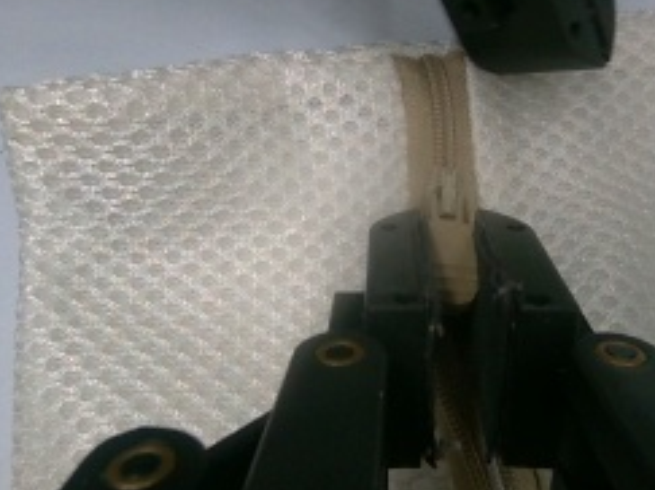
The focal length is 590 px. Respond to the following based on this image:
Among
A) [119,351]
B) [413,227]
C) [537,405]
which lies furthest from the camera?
[119,351]

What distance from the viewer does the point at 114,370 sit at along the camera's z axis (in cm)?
11.3

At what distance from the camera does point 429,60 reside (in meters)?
0.111

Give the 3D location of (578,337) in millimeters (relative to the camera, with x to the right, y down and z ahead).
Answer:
(30, 11, 68)

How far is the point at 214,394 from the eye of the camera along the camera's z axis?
0.111 meters

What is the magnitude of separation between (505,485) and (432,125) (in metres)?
0.060

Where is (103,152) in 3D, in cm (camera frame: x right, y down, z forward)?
(-4.4, -1.9, 12.1)

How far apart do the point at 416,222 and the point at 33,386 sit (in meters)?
0.077

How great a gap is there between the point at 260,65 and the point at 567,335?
0.279ft

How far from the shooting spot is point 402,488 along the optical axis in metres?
0.085

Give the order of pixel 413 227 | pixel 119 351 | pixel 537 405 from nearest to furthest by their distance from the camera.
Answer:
pixel 537 405 < pixel 413 227 < pixel 119 351

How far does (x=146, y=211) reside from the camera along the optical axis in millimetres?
119

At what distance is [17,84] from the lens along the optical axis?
0.132 m

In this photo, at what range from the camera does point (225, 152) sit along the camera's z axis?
0.120 m

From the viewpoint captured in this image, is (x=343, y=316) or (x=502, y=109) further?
(x=502, y=109)

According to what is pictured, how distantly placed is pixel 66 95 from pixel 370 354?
3.59 inches

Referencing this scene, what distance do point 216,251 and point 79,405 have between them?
0.120 ft

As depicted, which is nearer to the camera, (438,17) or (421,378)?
(421,378)

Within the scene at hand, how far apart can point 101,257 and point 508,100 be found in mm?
86

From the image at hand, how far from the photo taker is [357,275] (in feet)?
0.369

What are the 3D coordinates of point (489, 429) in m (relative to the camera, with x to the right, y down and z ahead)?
(0.022, 0.025, 0.077)

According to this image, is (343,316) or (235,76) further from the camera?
(235,76)

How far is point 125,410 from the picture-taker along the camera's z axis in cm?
11.1
